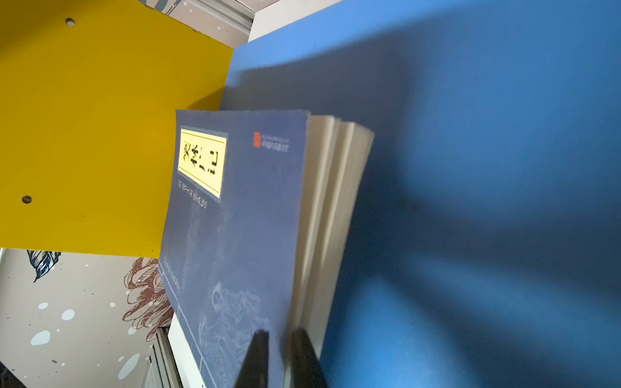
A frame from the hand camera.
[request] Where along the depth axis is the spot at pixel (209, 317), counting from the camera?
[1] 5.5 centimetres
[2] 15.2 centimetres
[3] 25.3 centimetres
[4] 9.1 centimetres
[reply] 2
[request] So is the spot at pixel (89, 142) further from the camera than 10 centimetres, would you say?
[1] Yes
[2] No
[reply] 1
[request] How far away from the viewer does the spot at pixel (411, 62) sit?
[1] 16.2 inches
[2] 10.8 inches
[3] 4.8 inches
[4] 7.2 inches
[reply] 3
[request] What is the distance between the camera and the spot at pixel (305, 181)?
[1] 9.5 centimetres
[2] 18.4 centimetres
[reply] 1
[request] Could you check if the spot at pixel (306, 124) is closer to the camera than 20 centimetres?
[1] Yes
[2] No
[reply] 1
